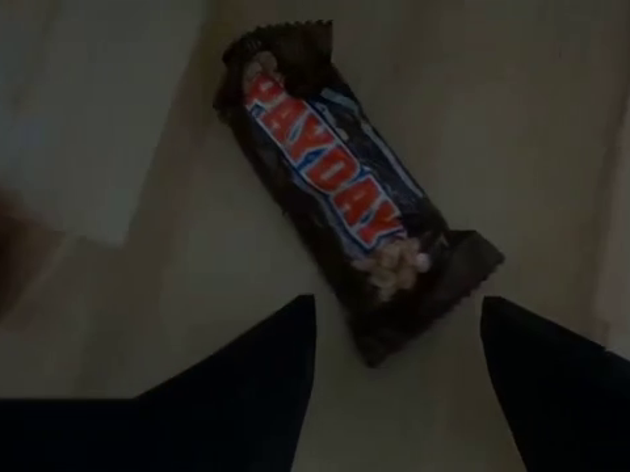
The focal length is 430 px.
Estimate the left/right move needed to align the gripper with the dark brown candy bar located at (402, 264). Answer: left by 0.001 metres
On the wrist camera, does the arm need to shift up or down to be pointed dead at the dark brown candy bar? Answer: up
